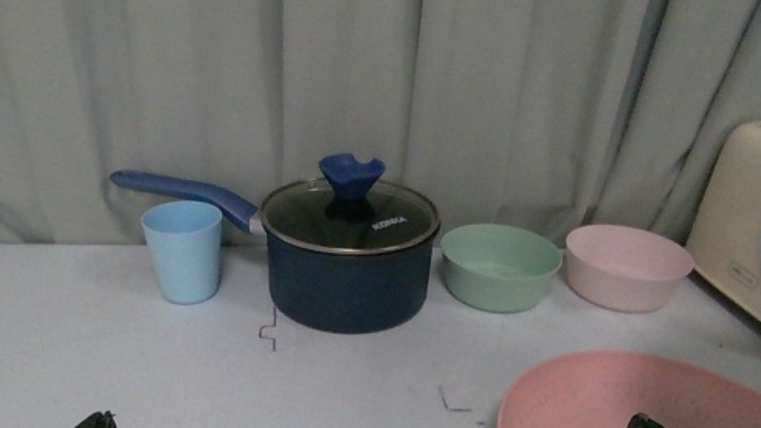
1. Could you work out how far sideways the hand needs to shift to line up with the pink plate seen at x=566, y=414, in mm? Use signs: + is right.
188
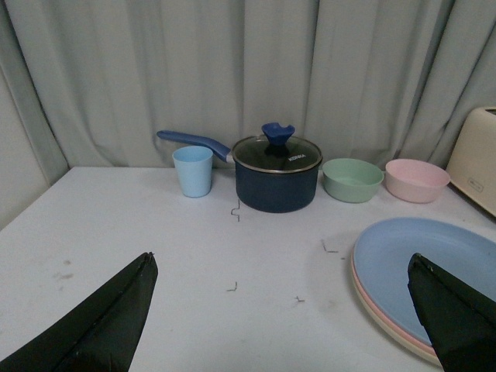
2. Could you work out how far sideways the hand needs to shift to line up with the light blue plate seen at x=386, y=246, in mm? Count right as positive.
199
